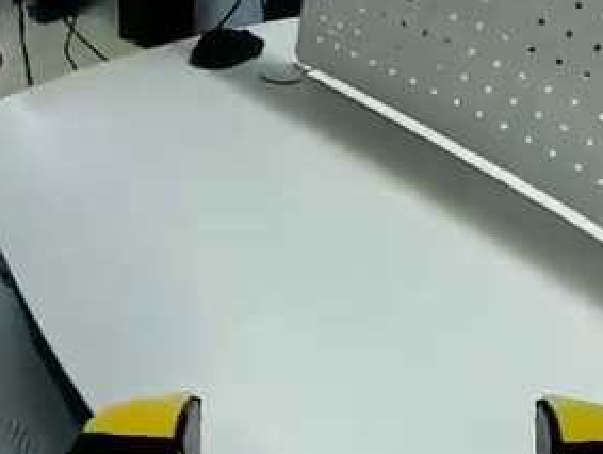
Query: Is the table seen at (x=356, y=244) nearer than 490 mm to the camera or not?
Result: Yes
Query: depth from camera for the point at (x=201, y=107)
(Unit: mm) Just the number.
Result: 435
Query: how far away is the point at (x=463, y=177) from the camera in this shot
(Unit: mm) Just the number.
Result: 386
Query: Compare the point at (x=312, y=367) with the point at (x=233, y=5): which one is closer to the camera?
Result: point at (x=312, y=367)
